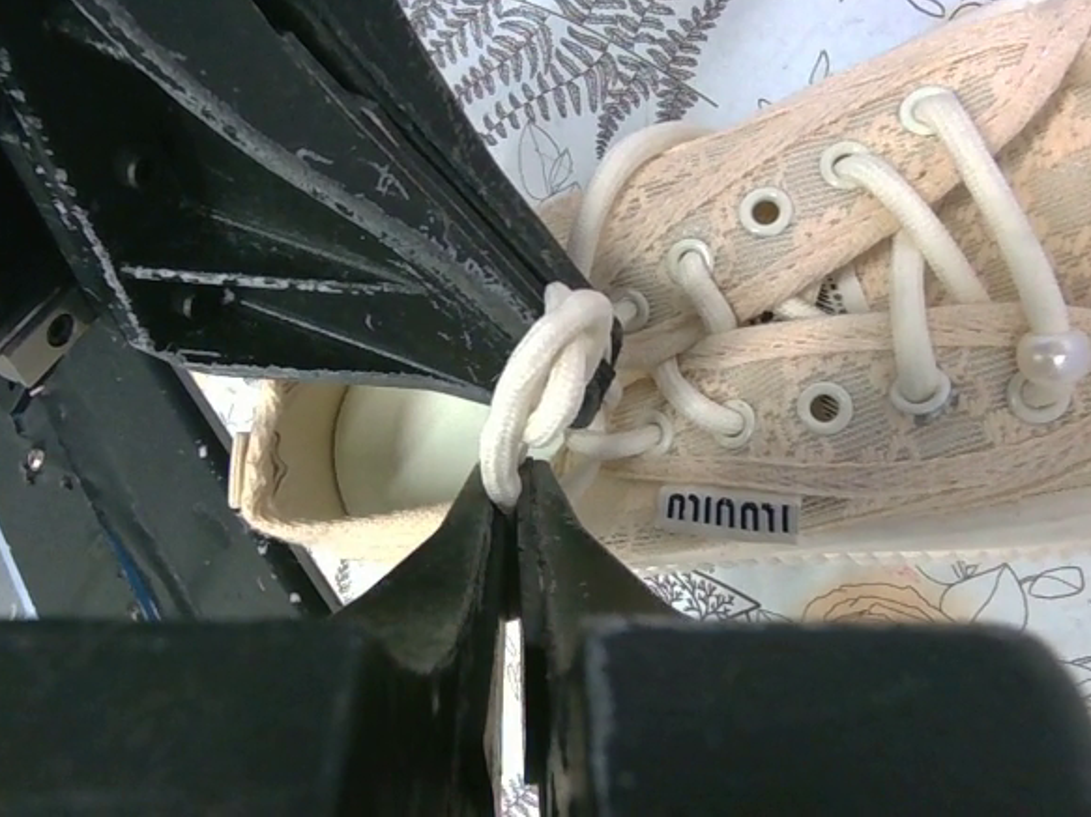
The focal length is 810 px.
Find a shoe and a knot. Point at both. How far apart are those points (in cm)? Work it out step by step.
Shoe: pixel (1037, 395), depth ~ 12.1 cm
Knot: pixel (558, 358), depth ~ 12.3 cm
Offset in the image plane ~ 7.2 cm
Depth offset = 12.3 - 12.1 = 0.2 cm
Total distance = sqrt(offset in the image plane**2 + depth offset**2) = sqrt(7.2**2 + 0.2**2) = 7.2 cm
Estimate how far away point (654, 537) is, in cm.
14.5
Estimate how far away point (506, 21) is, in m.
0.253
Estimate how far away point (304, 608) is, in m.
0.269
